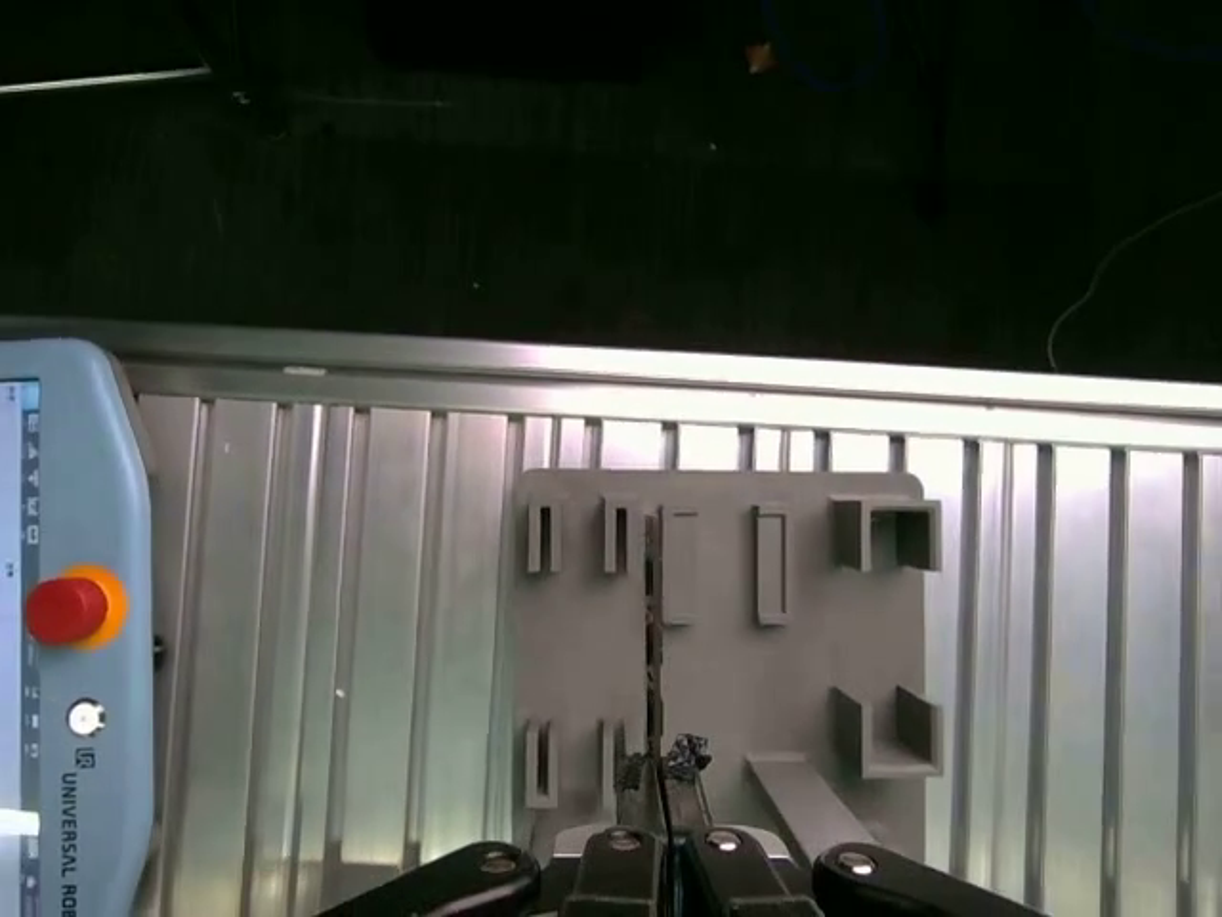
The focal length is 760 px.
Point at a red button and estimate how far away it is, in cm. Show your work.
Location: (65, 610)
Edges: (63, 580), (69, 643)
Apparent size = √((69 − 63)² + (643 − 580)²) = 63 px
True size ≈ 2.7 cm
Distance from the camera = focal length × true size ÷ apparent size = 760 × 2.7 ÷ 63 = 32.6 cm
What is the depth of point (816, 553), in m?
0.38
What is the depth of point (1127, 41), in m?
1.25
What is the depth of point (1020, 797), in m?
0.39
